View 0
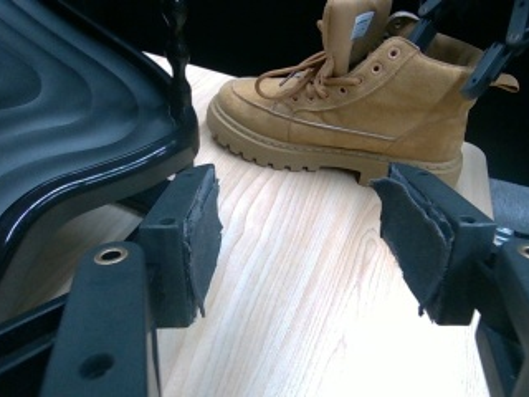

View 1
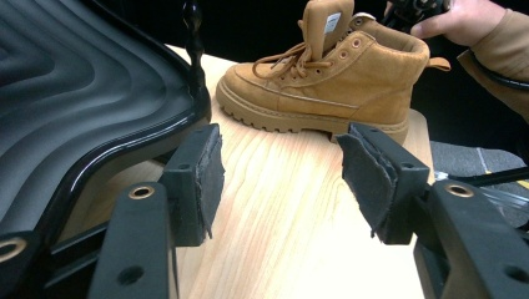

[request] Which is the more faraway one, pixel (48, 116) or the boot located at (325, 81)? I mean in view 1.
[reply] the boot located at (325, 81)
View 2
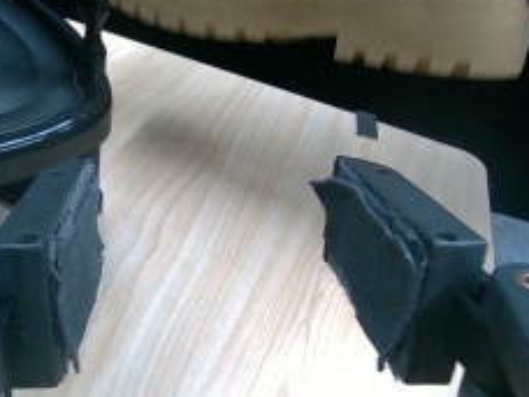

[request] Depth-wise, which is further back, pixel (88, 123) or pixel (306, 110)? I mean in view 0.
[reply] pixel (306, 110)
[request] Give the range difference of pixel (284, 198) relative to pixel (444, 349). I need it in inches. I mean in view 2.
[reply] 12.6 inches
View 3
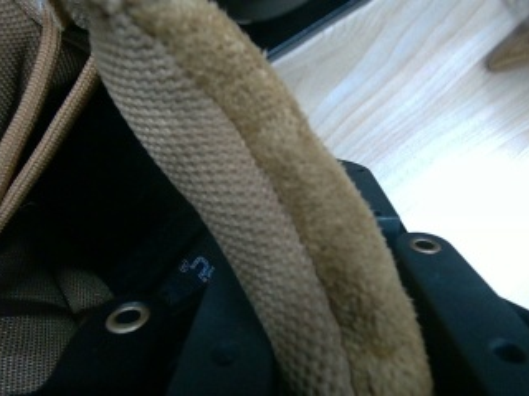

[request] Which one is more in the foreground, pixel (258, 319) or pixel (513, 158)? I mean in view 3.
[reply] pixel (258, 319)
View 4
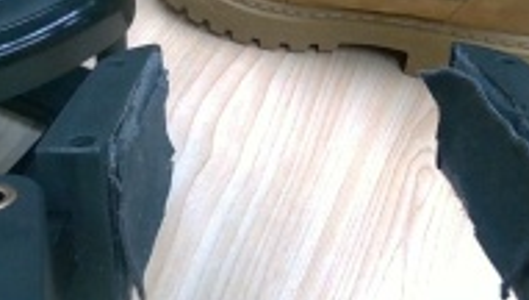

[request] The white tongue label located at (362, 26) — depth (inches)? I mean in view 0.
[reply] 12.1 inches
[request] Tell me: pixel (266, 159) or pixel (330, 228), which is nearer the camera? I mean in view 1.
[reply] pixel (330, 228)
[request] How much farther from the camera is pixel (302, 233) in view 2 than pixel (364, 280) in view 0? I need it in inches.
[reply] 3.3 inches
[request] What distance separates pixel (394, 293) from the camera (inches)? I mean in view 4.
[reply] 11.1 inches
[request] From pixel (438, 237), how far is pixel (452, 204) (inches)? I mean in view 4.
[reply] 1.0 inches
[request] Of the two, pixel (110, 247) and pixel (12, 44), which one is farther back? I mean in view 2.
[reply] pixel (110, 247)
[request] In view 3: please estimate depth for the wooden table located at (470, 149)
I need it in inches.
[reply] 10.2 inches
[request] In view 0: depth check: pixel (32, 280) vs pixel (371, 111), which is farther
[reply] pixel (371, 111)
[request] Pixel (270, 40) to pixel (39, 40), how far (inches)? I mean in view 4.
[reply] 7.4 inches
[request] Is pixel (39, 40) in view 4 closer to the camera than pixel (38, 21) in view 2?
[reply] yes
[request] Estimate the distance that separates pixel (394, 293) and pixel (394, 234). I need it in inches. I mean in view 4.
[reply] 1.2 inches
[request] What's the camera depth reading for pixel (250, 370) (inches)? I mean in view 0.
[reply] 9.3 inches
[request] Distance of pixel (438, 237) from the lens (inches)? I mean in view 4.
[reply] 12.0 inches
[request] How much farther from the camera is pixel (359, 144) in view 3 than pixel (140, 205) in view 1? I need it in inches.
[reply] 7.5 inches
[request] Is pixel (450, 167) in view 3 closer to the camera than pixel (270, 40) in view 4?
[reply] yes
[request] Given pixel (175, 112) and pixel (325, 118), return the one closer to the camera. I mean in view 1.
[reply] pixel (175, 112)
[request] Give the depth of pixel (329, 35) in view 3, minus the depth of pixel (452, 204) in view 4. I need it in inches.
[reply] -2.0 inches
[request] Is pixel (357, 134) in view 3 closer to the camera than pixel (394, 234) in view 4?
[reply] yes
